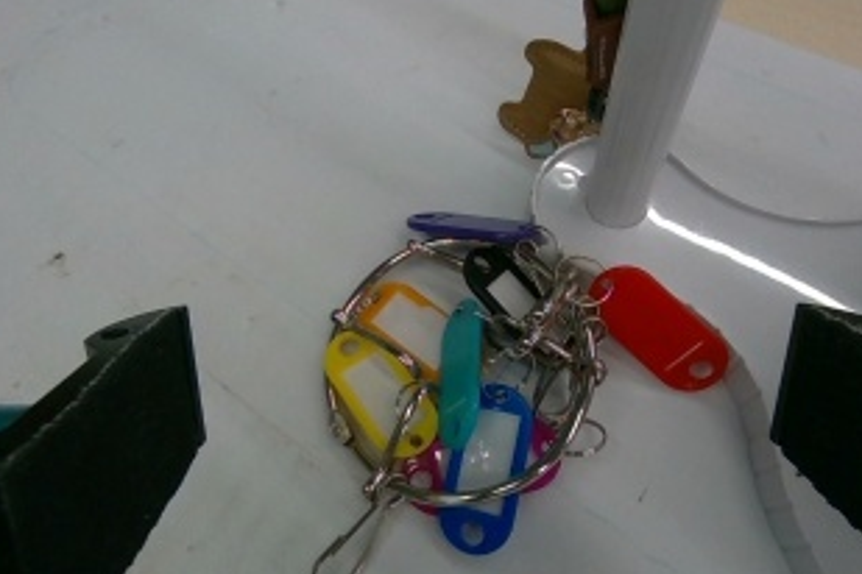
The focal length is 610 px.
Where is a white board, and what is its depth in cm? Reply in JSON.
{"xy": [40, 137], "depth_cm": 26.7}
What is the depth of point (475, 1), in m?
0.274
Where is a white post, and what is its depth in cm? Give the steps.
Pixel: (645, 96)
Edge pixels: (611, 78), (685, 104)
Apparent size = √((685 - 611)² + (104 - 78)²) = 78 px
Real size ≈ 2.0 cm
Distance = focal length × real size / apparent size = 610 × 2.0 / 78 = 15.6 cm
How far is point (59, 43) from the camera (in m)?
0.295
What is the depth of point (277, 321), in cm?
21.2
